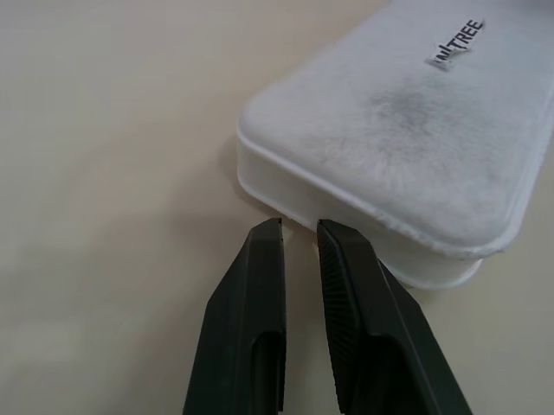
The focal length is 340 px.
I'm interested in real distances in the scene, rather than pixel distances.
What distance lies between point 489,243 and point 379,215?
2.5 cm

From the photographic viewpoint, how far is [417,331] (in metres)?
0.06

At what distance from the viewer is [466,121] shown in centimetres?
10.3

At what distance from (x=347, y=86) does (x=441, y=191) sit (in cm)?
4.9

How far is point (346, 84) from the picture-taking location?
113mm

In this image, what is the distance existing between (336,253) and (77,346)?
0.244 feet

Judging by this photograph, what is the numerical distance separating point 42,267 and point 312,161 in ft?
0.29

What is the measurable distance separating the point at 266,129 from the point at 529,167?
7.6 centimetres

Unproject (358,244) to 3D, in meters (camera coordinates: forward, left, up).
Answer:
(0.078, -0.019, -0.008)

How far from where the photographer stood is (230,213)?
0.12m

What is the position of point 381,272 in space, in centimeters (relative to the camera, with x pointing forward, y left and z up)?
(6.9, -2.1, -1.3)

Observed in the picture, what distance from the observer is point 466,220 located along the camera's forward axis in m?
0.08

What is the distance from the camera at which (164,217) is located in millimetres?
116

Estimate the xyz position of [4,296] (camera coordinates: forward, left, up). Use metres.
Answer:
(0.101, 0.082, -0.027)

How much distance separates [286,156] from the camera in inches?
3.77

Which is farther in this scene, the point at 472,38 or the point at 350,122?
the point at 472,38

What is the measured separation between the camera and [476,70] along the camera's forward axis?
0.12 metres

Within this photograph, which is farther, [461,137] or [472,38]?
[472,38]

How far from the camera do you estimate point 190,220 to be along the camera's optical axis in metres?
0.12

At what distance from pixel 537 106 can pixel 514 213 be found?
0.176 ft
